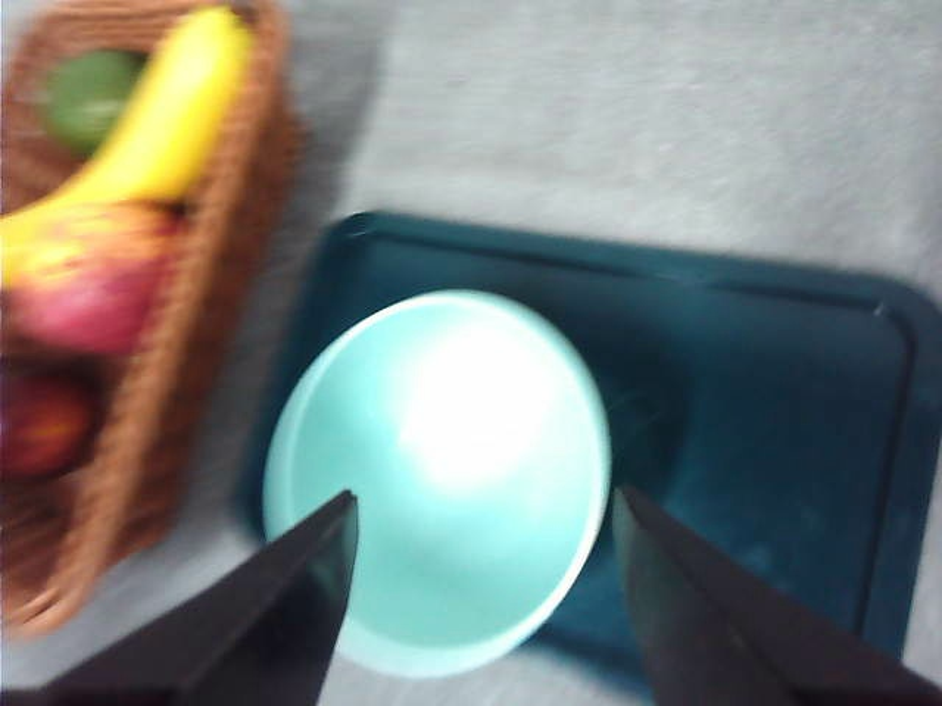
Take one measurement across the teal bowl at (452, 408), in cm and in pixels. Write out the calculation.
Real size ≈ 12.7 cm
Edges: (351, 329), (535, 627)
Size in the image = √((535 − 351)² + (627 − 329)²) = 350 px
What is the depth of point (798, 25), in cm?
27.5
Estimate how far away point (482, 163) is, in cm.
31.5
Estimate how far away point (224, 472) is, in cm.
32.7
